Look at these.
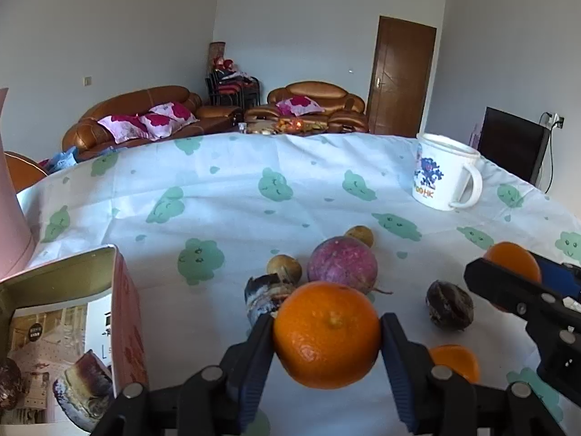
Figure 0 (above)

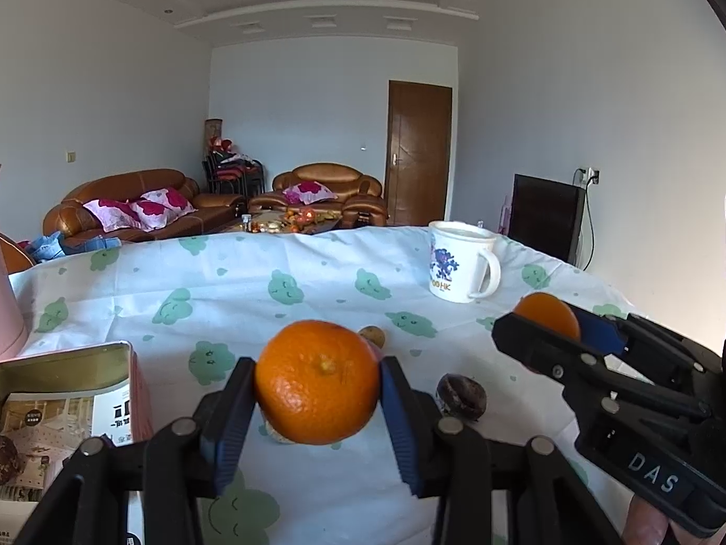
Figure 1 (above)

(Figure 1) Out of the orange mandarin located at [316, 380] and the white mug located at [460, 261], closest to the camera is the orange mandarin.
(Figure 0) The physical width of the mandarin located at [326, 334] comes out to 4.2 centimeters.
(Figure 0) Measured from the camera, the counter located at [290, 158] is 37.9 centimeters away.
